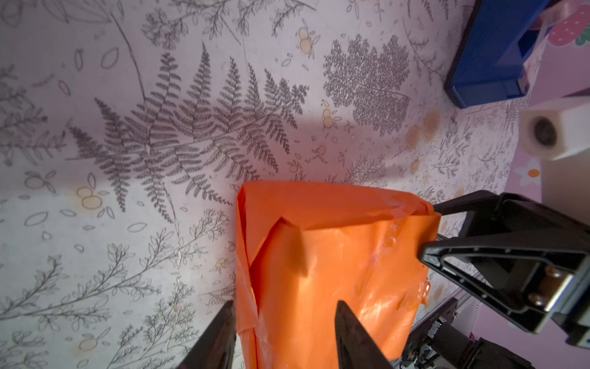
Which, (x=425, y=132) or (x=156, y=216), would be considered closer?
(x=156, y=216)

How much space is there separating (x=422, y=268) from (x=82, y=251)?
255 millimetres

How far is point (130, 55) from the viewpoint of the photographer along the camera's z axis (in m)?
0.112

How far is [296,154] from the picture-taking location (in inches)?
7.03

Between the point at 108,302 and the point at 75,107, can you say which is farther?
the point at 108,302

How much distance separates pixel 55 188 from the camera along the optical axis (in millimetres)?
110

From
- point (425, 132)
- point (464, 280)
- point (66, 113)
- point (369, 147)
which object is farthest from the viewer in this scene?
point (425, 132)

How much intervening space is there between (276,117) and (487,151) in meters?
0.443

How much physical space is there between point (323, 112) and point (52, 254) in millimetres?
202

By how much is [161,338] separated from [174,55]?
187 millimetres

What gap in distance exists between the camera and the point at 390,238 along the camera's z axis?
0.486 feet

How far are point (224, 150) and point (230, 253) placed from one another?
0.256ft

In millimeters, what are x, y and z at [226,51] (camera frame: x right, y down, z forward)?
(-40, -85, 133)

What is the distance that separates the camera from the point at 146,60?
115 millimetres

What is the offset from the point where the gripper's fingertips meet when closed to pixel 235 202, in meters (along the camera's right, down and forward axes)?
(-0.041, -0.043, 0.066)

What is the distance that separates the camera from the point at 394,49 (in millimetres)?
207

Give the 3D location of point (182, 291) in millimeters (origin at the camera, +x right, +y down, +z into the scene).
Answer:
(-80, 72, 158)

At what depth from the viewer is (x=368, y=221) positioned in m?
0.132

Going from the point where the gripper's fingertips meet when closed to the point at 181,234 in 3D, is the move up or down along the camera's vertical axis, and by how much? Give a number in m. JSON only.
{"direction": "up", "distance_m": 0.022}

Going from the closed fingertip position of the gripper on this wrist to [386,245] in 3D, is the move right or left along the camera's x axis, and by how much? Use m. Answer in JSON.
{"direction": "right", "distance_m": 0.071}

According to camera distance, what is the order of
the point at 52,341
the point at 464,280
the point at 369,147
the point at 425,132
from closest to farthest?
the point at 52,341 → the point at 464,280 → the point at 369,147 → the point at 425,132

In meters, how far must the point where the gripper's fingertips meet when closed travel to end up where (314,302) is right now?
0.027

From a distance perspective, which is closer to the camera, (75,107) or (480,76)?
(75,107)

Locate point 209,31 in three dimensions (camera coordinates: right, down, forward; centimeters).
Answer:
(-4.8, -9.2, 12.7)

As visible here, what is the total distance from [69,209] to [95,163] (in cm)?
2.8

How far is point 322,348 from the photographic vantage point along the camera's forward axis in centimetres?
13.2

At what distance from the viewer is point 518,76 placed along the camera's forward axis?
0.220m
